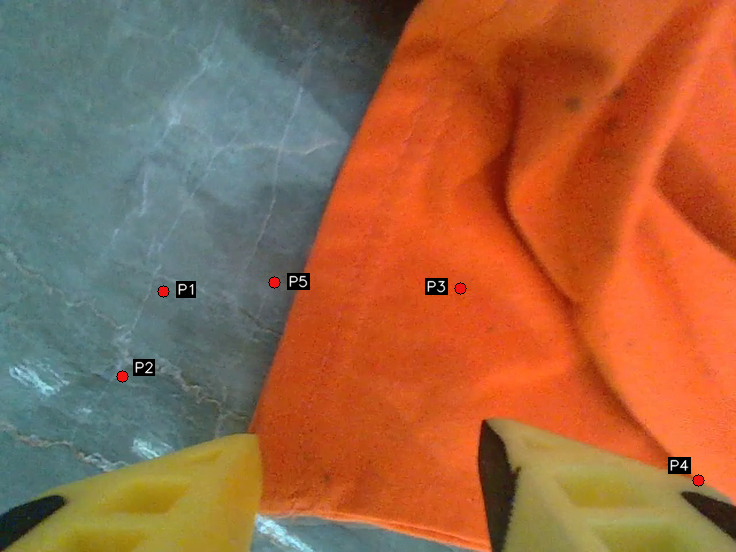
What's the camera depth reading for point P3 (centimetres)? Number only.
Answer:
11.8
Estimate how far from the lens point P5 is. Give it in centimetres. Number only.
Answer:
11.2
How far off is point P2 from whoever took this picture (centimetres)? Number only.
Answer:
10.8
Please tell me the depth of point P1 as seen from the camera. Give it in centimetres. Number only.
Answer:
10.8
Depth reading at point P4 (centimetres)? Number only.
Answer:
13.0
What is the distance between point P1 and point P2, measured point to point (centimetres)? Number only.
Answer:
2.3
